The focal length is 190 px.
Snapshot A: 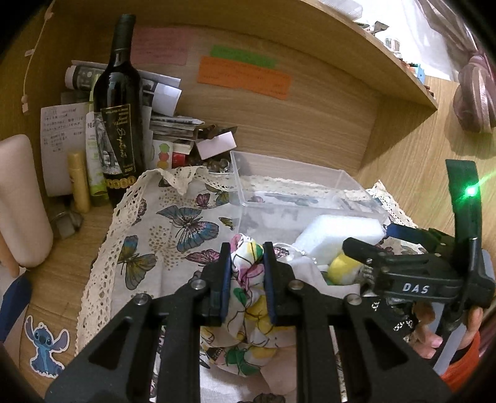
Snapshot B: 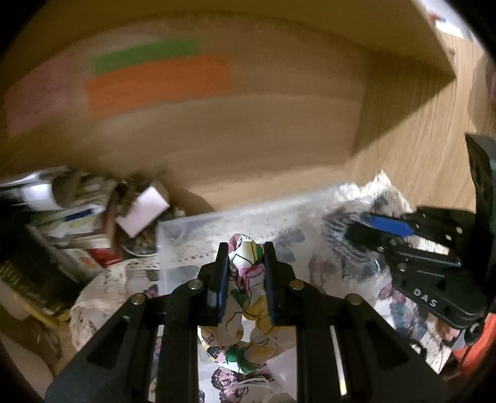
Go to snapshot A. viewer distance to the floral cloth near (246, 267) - 10.9cm
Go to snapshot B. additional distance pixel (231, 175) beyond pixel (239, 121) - 5.4cm
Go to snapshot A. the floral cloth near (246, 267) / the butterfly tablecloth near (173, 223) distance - 16.8cm
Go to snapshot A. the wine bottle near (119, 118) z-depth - 17.4cm
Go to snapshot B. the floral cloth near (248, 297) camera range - 9.7cm
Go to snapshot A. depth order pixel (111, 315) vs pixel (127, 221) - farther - pixel (127, 221)
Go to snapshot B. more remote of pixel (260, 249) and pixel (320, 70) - pixel (320, 70)
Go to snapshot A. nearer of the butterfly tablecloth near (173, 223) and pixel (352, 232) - pixel (352, 232)
